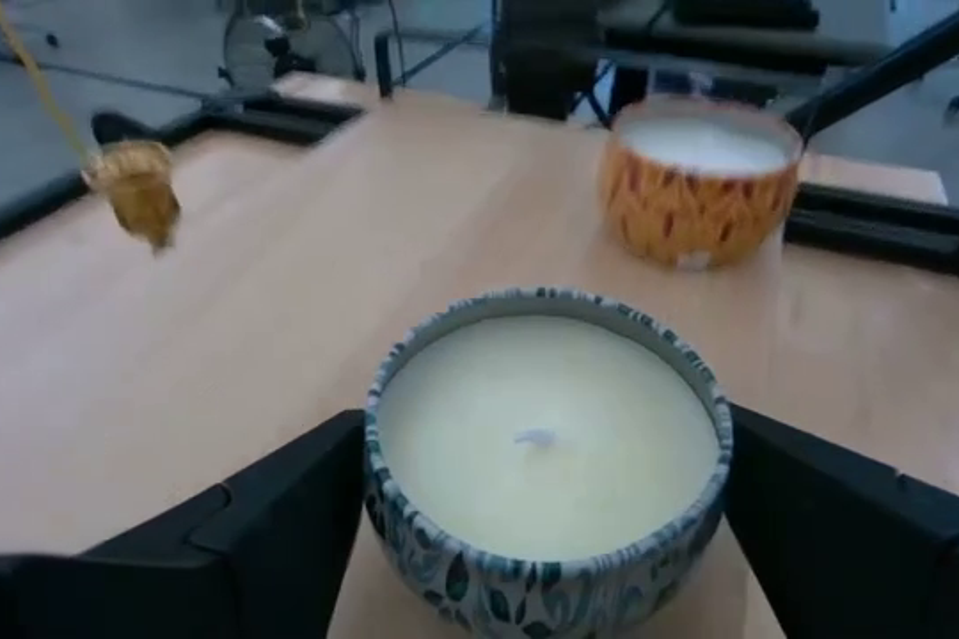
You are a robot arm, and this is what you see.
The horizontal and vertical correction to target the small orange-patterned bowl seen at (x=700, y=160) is 6.0 cm to the right and 4.2 cm up.
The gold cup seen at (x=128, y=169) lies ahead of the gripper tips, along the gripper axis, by 14.0 cm.
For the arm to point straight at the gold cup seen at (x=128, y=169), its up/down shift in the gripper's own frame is 3.6 cm up.
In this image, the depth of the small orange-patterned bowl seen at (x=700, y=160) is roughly 18.3 cm.
